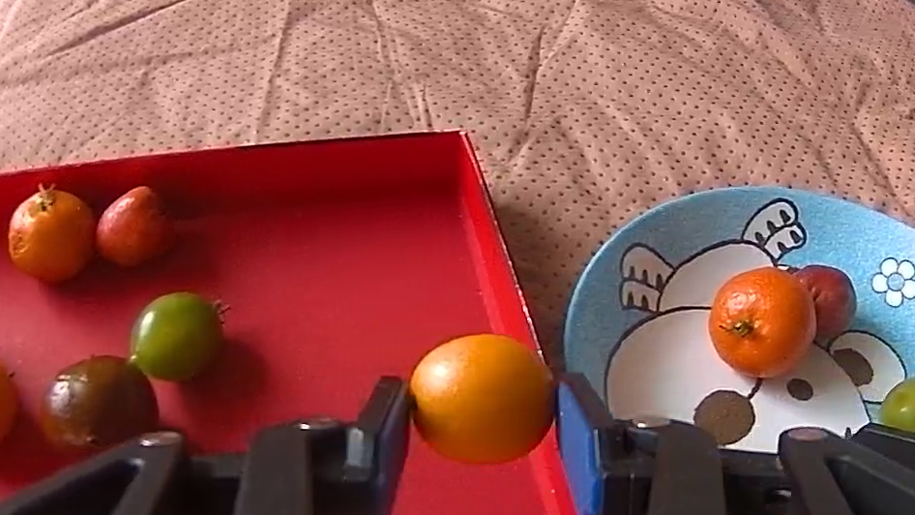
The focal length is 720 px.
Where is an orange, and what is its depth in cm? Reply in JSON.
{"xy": [479, 392], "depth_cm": 14.4}
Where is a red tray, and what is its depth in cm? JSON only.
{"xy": [361, 253], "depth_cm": 28.4}
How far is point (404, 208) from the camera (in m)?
0.30
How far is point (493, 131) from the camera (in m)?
0.34
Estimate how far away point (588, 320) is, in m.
0.25
